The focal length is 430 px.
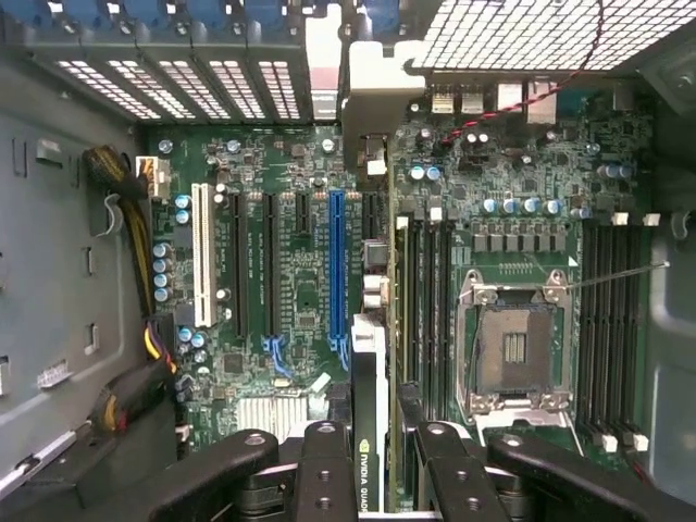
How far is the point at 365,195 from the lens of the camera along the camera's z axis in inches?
10.27

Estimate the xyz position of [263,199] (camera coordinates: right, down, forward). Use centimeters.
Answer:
(-5.0, -4.1, 26.0)

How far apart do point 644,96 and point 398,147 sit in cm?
15.3

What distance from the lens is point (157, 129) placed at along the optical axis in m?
0.263

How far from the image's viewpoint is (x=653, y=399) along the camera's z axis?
28.0 cm

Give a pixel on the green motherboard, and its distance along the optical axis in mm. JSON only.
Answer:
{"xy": [294, 314], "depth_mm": 273}

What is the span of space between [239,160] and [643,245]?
0.267 m

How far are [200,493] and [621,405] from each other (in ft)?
0.972

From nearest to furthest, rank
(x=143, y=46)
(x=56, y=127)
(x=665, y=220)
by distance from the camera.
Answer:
(x=143, y=46), (x=56, y=127), (x=665, y=220)

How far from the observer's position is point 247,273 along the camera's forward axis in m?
0.269

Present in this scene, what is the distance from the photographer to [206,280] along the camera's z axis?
25.7 centimetres

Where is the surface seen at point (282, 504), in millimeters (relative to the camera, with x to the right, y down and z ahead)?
(-14, 53, 95)

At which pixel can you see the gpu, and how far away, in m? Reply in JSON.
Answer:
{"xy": [370, 375], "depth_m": 0.138}

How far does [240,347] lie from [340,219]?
0.103 m

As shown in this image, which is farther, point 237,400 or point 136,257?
point 237,400

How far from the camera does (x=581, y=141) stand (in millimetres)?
274

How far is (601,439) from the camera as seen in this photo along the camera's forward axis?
0.891 ft

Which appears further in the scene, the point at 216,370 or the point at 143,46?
the point at 216,370

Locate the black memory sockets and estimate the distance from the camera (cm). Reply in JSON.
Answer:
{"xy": [426, 295], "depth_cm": 27.3}

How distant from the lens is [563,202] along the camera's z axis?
0.905 feet

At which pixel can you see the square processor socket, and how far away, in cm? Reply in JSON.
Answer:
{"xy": [512, 349], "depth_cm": 27.9}
